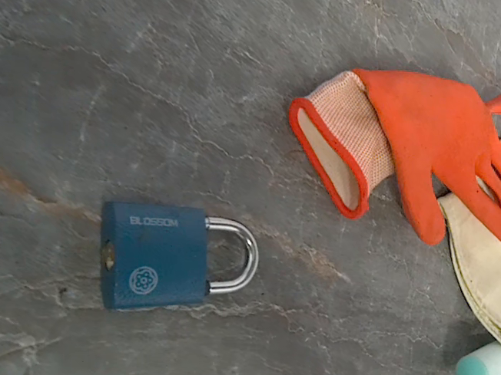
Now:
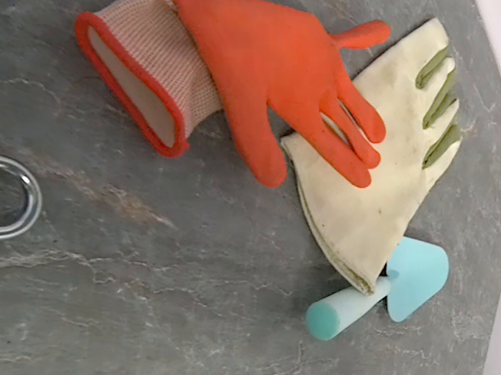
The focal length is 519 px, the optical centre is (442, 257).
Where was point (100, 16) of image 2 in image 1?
[309, 99]
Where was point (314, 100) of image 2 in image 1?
[470, 162]
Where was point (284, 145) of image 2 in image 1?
[442, 205]
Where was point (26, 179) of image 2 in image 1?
[249, 240]
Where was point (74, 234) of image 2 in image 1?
[277, 288]
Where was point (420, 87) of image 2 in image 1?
out of view
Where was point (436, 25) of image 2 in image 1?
out of view
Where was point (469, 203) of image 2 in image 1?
out of view
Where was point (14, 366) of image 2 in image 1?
out of view
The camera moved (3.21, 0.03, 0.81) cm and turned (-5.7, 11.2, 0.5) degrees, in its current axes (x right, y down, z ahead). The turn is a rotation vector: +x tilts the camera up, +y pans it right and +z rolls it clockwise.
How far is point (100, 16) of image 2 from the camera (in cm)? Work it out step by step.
Same point in image 1: (309, 99)
Lens distortion: small, but non-square pixels can throw off triangulation
Depth by eye ~ 21.7 cm
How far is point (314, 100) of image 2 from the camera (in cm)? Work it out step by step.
Same point in image 1: (470, 162)
Lens distortion: small, but non-square pixels can throw off triangulation
Depth by eye ~ 32.0 cm
